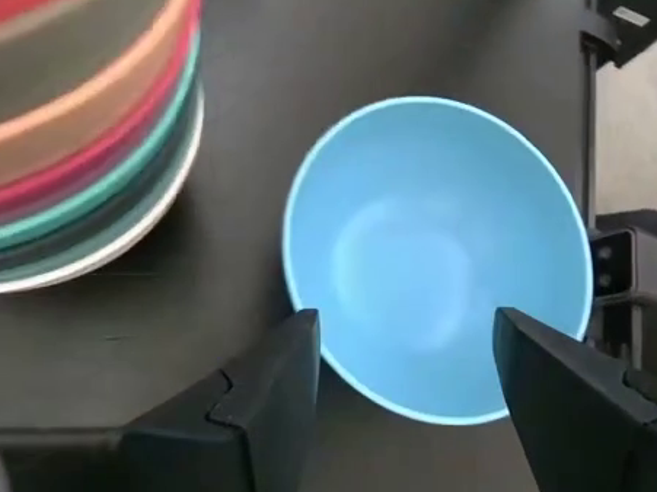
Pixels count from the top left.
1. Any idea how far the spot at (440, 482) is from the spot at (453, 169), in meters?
approximately 0.172 m
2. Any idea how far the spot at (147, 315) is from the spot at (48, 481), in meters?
approximately 0.216 m
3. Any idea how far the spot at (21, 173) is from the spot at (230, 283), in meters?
approximately 0.156 m
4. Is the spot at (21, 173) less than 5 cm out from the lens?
no
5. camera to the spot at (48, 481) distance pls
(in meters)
approximately 0.038 m
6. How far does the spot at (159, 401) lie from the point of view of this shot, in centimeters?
approximately 23.4 cm
